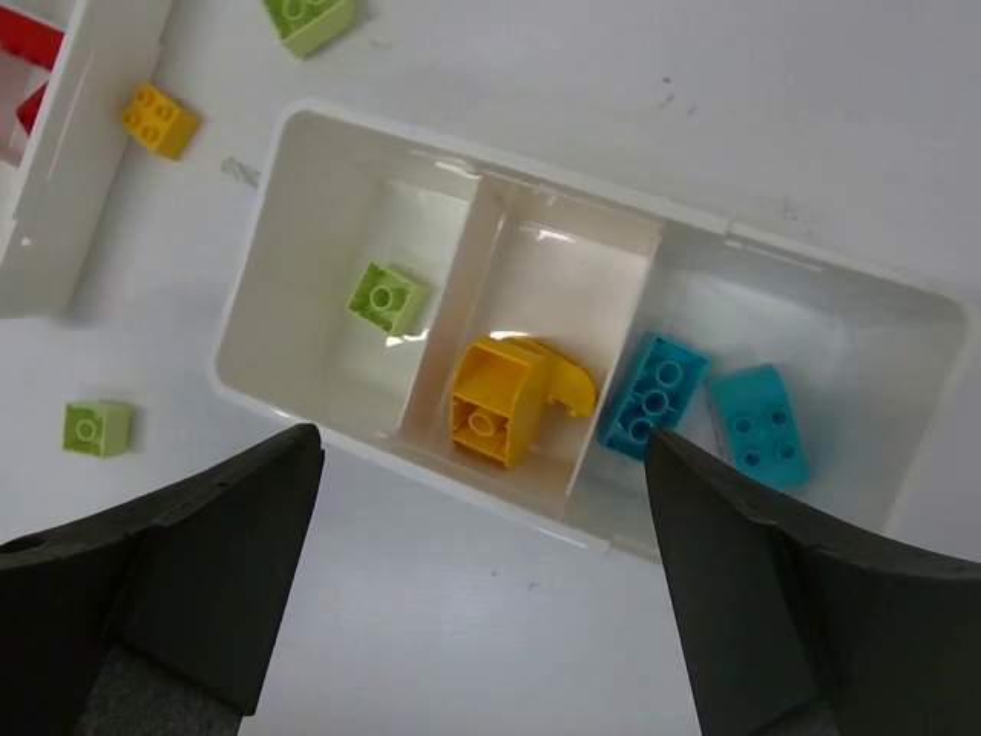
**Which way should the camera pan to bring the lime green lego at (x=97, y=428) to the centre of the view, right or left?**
left

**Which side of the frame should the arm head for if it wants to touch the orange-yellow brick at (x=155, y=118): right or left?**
left

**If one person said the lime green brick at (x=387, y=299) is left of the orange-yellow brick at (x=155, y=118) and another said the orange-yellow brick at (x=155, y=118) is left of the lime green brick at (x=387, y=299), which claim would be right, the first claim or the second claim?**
the second claim

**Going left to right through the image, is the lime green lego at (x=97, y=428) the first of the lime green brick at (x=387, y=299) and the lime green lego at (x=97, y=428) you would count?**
yes

